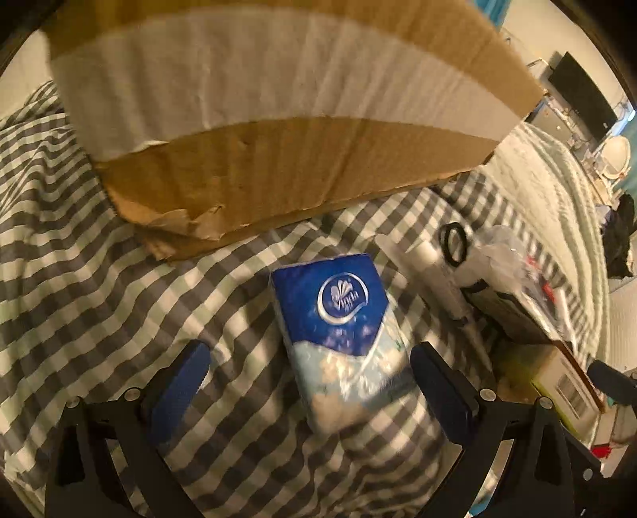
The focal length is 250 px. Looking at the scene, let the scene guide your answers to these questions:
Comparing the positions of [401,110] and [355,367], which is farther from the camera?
[355,367]

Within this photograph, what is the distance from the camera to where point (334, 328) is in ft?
0.321

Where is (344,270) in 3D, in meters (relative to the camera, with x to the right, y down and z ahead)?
(0.014, 0.000, 0.106)

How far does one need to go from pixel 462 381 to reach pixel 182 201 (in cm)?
12.0

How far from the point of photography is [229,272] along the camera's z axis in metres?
0.127

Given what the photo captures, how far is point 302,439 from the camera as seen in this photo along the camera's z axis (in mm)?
100

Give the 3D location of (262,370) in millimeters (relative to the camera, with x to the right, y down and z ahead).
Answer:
(-24, 48, 110)

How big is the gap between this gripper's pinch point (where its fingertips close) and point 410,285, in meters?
0.074

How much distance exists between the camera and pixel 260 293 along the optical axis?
0.412ft

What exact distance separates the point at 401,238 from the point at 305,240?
7.3 cm

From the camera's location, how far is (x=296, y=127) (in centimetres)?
6.3

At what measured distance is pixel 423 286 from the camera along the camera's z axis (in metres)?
0.157

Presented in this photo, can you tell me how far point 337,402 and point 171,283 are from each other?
0.336ft

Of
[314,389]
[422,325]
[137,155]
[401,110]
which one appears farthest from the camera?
[422,325]

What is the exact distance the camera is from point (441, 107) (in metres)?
0.073

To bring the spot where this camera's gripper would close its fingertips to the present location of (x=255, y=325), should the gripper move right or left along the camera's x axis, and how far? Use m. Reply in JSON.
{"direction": "left", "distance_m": 0.028}

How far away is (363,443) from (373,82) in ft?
0.498

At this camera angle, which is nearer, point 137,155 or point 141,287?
point 137,155

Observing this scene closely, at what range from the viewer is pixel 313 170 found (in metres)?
0.088

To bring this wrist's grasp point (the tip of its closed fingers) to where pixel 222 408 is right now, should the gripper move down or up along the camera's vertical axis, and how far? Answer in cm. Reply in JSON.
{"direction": "down", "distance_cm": 3.2}

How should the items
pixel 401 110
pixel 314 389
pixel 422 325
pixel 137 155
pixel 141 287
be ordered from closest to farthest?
pixel 137 155
pixel 401 110
pixel 314 389
pixel 141 287
pixel 422 325

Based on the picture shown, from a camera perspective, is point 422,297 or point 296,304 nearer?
point 296,304

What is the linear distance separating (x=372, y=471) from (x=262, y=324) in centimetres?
10.4

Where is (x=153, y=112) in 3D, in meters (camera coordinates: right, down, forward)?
(-0.035, -0.035, 0.037)

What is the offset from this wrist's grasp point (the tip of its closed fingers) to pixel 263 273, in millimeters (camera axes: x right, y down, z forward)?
(-26, -34, 1)

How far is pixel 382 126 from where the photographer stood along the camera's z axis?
0.076m
